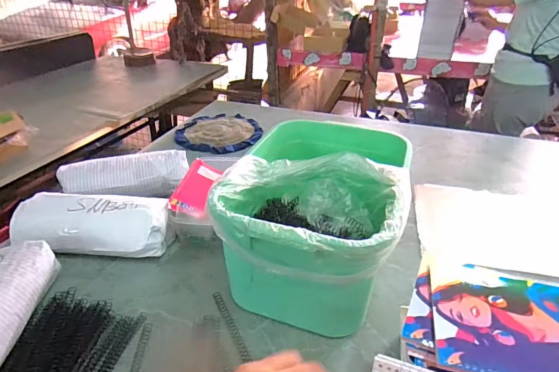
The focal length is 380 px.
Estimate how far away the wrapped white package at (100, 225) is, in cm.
67.0
